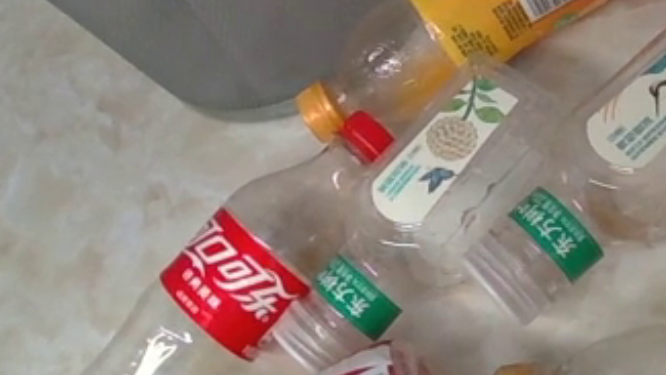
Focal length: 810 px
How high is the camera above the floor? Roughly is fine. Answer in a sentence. The camera is 358 millimeters above the floor.
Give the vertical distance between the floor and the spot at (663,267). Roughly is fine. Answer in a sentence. The spot at (663,267) is 0 millimeters above the floor.
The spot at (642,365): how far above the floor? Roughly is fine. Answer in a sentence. The spot at (642,365) is 53 millimeters above the floor.
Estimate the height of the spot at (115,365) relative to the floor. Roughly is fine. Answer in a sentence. Measured up from the floor, the spot at (115,365) is at 53 millimeters.
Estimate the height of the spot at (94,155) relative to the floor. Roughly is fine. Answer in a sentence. Measured up from the floor, the spot at (94,155) is at 0 millimeters.
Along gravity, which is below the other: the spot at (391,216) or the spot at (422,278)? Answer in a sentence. The one that's lower is the spot at (422,278).
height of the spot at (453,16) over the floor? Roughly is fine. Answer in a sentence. Relative to the floor, the height of the spot at (453,16) is 59 millimeters.
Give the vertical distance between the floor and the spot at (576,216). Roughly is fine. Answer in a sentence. Relative to the floor, the height of the spot at (576,216) is 45 millimeters.
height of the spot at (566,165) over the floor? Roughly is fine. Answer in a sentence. Relative to the floor, the height of the spot at (566,165) is 51 millimeters.
